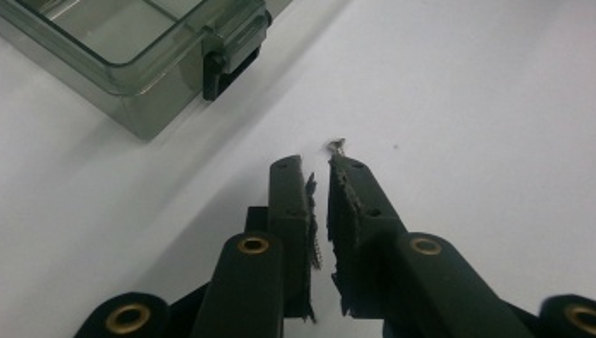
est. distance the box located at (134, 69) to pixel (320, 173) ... 0.07m
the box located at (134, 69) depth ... 0.08m
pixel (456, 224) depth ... 0.13m
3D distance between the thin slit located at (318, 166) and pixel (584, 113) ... 0.13m
